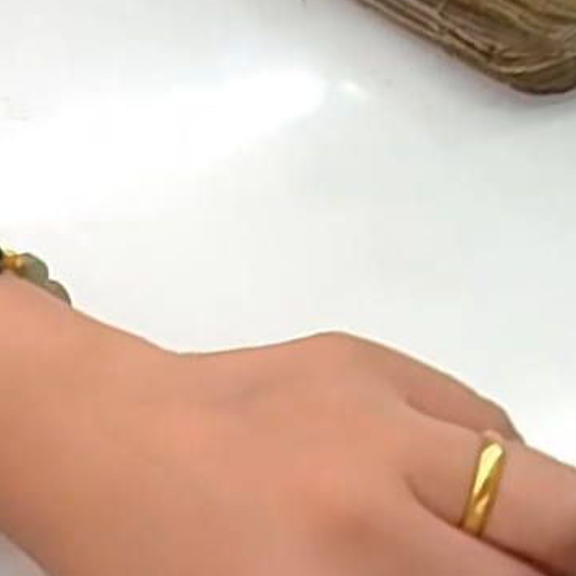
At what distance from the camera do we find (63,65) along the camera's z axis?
18.20 inches

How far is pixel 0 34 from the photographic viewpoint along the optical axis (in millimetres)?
458

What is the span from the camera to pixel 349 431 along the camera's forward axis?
18.2 cm

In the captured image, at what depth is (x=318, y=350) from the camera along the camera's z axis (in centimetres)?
20.5

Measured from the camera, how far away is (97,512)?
0.20 m

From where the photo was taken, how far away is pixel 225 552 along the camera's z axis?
0.18 m

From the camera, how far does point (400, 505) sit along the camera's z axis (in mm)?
174

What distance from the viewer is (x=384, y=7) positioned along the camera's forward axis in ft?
1.38

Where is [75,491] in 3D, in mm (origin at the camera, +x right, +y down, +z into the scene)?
(-46, 43, 199)

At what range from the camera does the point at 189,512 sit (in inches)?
7.27
